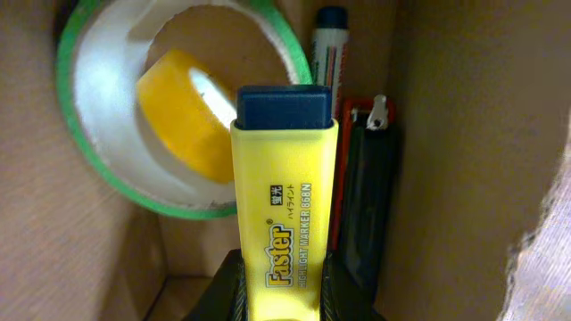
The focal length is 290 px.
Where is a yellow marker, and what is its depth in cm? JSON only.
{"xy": [284, 128], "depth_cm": 6.8}
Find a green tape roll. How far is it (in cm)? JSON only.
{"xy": [76, 22], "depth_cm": 9.5}
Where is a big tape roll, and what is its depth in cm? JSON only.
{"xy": [111, 30], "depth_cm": 10.6}
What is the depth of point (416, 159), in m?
0.111
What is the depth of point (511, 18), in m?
0.064
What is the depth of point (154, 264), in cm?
17.8
